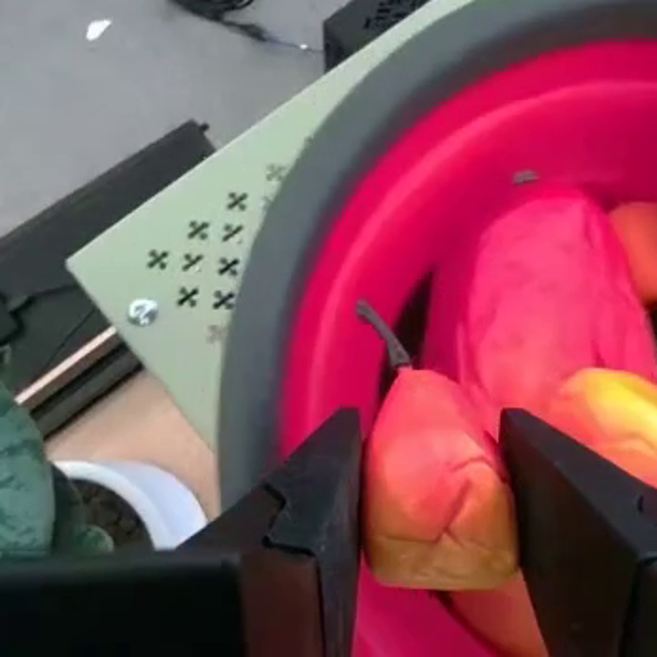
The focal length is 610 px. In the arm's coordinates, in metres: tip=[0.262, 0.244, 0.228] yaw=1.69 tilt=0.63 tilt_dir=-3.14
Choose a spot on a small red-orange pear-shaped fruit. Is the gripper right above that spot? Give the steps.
Small red-orange pear-shaped fruit: pixel (425, 472)
Where the gripper would land: (433, 429)
Gap right in the picture: about -0.005 m
Gap up in the picture: about -0.007 m
Picture right, in the arm's axes = (cos(yaw), sin(yaw)) = (cos(1.69), sin(1.69)) = (-0.119, 0.993)
Picture up, in the arm's axes = (-sin(yaw), cos(yaw)) = (-0.993, -0.119)
Move = gap right * picture right + gap up * picture up = -0.005 * (-0.119, 0.993) + (-0.007) * (-0.993, -0.119) = (0.008, -0.004) m
Target = tip + move = (0.262, 0.244) + (0.008, -0.004) = (0.270, 0.240) m
Distance to move = sqrt(0.008^2 + (-0.004)^2) = 0.009 m
Lined up (within 0.02 m)? 0.009 < 0.02, so yes
